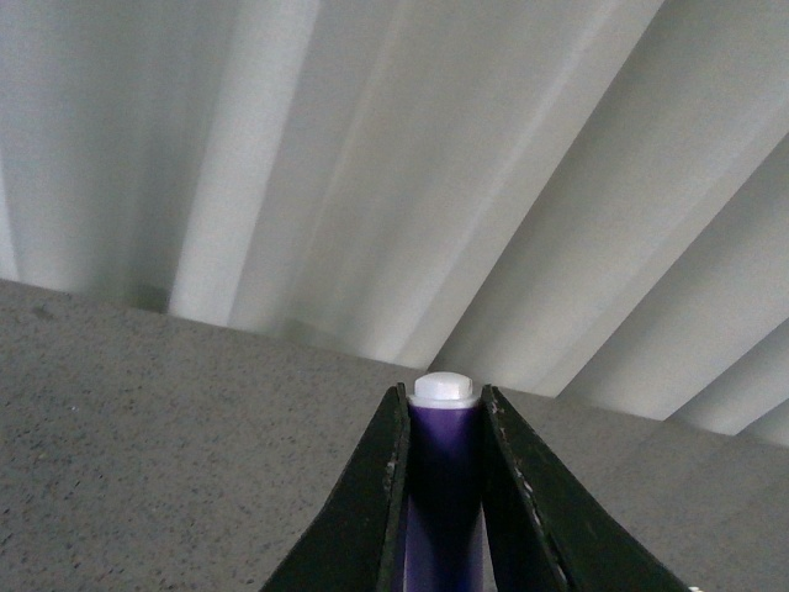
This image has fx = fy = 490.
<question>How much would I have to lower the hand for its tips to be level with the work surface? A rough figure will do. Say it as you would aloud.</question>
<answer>twenty-one centimetres</answer>
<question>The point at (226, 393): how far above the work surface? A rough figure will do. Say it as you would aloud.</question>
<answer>zero centimetres</answer>
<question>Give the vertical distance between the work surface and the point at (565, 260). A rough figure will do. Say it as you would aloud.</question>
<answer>fifteen centimetres</answer>
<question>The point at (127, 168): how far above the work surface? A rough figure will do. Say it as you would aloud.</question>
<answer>ten centimetres</answer>
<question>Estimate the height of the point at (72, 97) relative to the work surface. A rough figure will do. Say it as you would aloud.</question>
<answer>fifteen centimetres</answer>
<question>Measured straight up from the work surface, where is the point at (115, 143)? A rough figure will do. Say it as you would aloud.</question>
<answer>twelve centimetres</answer>
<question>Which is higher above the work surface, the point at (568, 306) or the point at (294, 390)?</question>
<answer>the point at (568, 306)</answer>
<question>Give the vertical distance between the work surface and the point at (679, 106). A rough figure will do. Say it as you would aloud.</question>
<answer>twenty-nine centimetres</answer>
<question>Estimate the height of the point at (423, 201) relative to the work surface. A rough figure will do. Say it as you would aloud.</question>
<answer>fifteen centimetres</answer>
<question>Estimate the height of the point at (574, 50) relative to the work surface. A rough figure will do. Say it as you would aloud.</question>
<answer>twenty-nine centimetres</answer>
